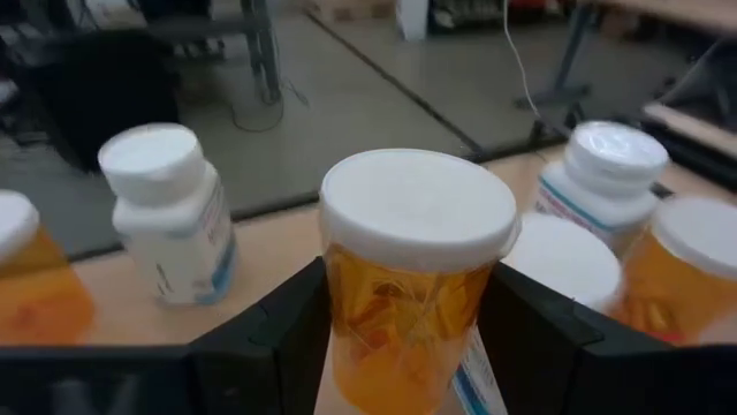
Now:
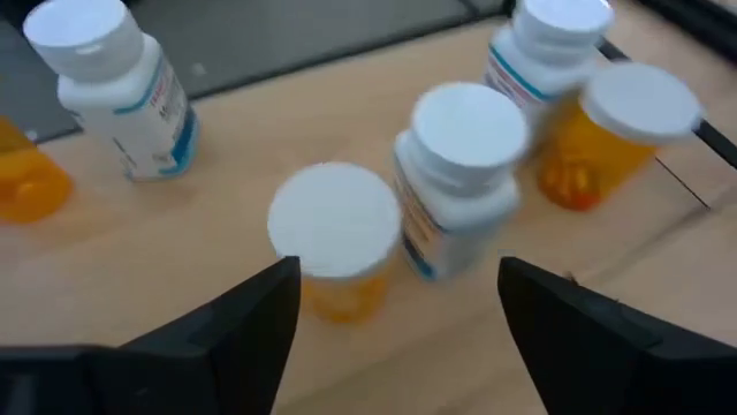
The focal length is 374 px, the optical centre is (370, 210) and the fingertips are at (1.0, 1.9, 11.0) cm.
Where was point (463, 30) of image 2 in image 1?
[492, 165]
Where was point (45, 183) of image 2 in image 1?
[70, 308]
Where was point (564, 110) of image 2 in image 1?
[631, 242]
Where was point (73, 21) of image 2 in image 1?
[145, 150]
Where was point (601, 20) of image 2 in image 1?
[660, 158]
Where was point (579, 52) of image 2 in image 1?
[640, 186]
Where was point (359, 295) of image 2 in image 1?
out of view
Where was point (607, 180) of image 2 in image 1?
[688, 319]
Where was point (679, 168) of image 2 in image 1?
out of view
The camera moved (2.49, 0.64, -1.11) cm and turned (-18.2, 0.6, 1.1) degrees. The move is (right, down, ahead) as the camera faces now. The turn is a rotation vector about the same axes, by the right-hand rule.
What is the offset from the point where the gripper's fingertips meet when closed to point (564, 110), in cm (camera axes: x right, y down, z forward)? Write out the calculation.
In image 1: (631, 242)
Lens distortion: small
Without the rotation = (631, 242) rotated by (18.2, -0.6, -1.1) degrees = (631, 117)
Shift in x = 631 - 564 = 67 px
Pixels from centre = 631 - 370 = 261 px
Depth = (focal length × move right - pixels from centre × move ahead) / shift = (374 × 2.49 - 261 × (-1.11)) / 67 = (931.26 - (-289.71)) / 67 = 1220.97 / 67 = 18.2 cm
Right of the camera = (x - centre x) × depth / focal length = (564 - 370) × 18.2 / 374 = 9.4 cm
Down from the camera = (y - centre y) × depth / focal length = (110 - 210) × 18.2 / 374 = -4.9 cm
From the fingertips = (right, down, depth) - fingertips = (9.4, -4.9, 18.2) - (1.0, 1.9, 11.0) = (8.4, -6.8, 7.2) cm
Is that point where the fingertips would close? no
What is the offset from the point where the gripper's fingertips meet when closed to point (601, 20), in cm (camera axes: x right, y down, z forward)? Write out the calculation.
In image 1: (660, 158)
Lens distortion: small
Without the rotation = (660, 158) rotated by (18.2, -0.6, -1.1) degrees = (681, 21)
Shift in x = 681 - 601 = 80 px
Pixels from centre = 681 - 370 = 311 px
Depth = (focal length × move right - pixels from centre × move ahead) / shift = (374 × 2.49 - 311 × (-1.11)) / 80 = (931.26 - (-345.21)) / 80 = 1276.47 / 80 = 16.0 cm
Right of the camera ≈ 10.0 cm
Down from the camera ≈ -8.3 cm
From the fingertips = (right, down, depth) - fingertips = (10.0, -8.3, 16.0) - (1.0, 1.9, 11.0) = (9.0, -10.2, 5.0) cm
Is that point where the fingertips would close? no
